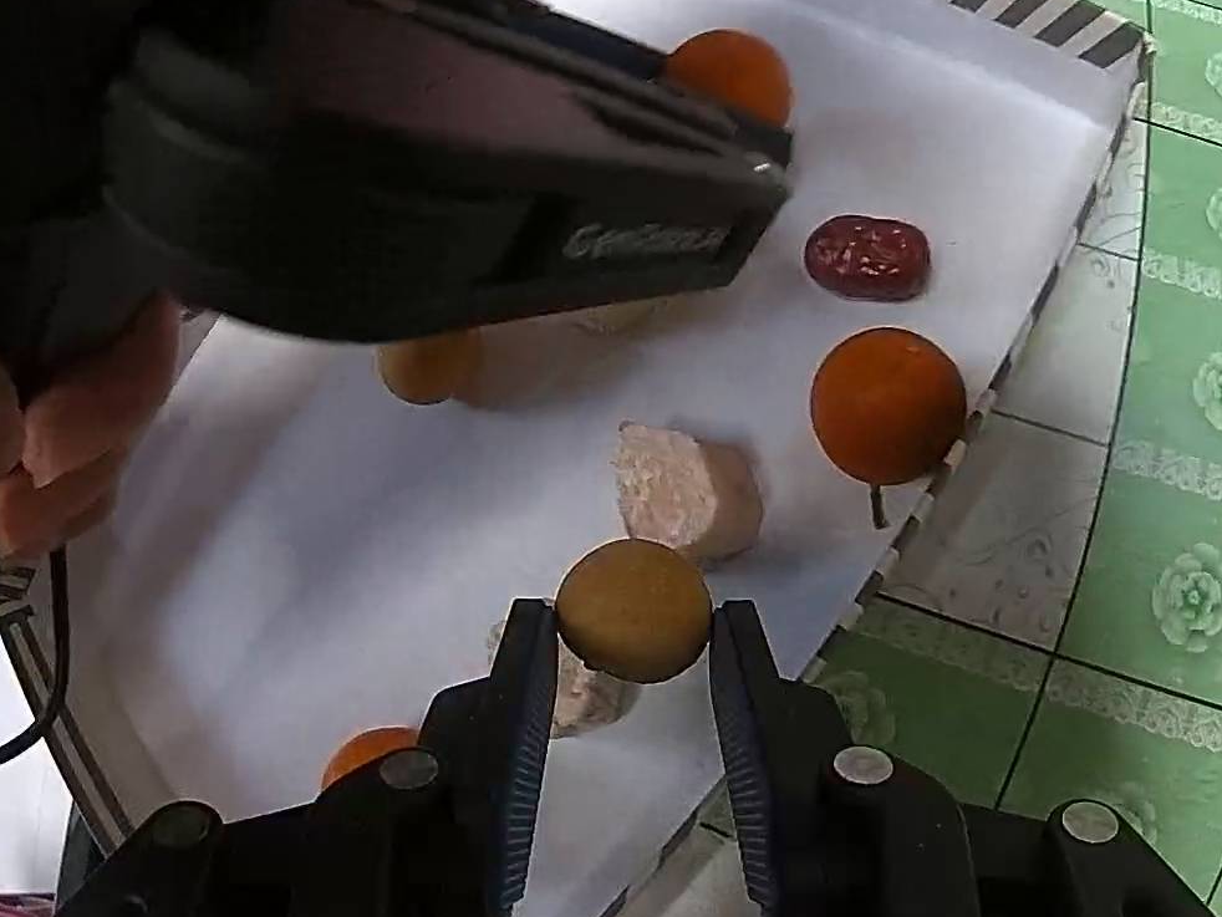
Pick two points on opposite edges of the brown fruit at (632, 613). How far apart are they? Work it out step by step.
Physical span ≈ 2.2 cm
Edge pixels: (611, 674), (658, 544)
Apparent span = sqrt((658 - 611)^2 + (674 - 544)^2) = 138 px
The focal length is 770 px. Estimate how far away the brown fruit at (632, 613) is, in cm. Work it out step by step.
Distance = focal length * physical span / apparent span = 770 * 2.2 / 138 = 12.3 cm
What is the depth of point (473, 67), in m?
0.068
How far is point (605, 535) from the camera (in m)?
0.176
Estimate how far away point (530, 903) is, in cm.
15.5
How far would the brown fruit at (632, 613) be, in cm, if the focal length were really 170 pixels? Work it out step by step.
Distance = focal length * physical span / apparent span = 170 * 2.2 / 138 = 2.7 cm
